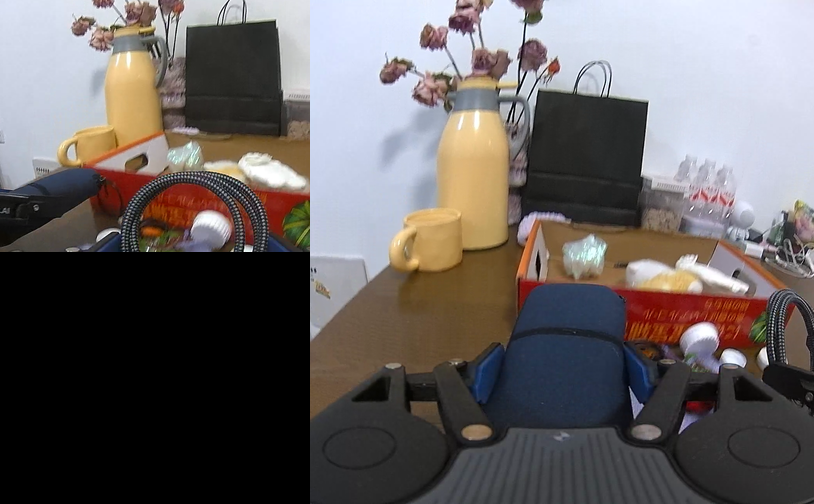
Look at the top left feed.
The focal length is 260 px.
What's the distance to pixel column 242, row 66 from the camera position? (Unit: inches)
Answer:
24.3 inches
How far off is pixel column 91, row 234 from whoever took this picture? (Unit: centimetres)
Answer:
29.5 centimetres
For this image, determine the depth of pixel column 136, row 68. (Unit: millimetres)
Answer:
604 millimetres
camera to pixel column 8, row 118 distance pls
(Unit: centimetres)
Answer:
141.5 centimetres
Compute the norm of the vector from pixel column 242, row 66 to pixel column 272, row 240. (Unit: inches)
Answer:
22.6 inches
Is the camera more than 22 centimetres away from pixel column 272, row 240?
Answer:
nope
